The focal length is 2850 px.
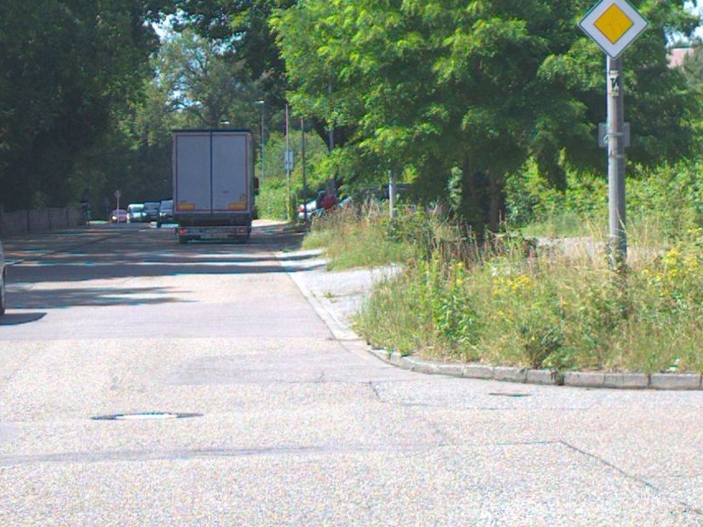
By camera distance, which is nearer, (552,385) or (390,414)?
(390,414)

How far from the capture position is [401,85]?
4155 cm

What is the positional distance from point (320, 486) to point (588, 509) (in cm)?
179

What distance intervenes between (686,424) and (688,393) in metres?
2.97

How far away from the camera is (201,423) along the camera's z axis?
62.8 feet

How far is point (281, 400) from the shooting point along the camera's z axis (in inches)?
847

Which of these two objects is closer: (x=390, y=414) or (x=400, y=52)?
(x=390, y=414)

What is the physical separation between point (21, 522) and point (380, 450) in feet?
12.6

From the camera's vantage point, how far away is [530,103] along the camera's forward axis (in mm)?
41585

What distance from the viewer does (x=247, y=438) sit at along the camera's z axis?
17.8 meters

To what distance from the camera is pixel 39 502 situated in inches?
538

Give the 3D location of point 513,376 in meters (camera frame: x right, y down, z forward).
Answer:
(1.31, 0.91, 23.16)

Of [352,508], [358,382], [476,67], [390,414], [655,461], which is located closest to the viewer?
[352,508]

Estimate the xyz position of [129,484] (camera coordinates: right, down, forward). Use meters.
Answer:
(-1.13, 1.12, 14.51)

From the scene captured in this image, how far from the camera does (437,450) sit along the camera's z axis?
16.2 m

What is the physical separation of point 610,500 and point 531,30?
2802 cm

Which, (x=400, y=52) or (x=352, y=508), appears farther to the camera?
(x=400, y=52)

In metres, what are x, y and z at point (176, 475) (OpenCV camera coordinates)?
(-0.92, 1.11, 15.03)

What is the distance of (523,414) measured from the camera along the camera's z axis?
19.3 m

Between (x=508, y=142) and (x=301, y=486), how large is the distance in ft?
93.6

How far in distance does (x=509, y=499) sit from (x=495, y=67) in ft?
93.8

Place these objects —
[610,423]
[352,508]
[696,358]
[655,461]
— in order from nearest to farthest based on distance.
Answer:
[352,508]
[655,461]
[610,423]
[696,358]

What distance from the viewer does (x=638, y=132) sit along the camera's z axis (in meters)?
42.0
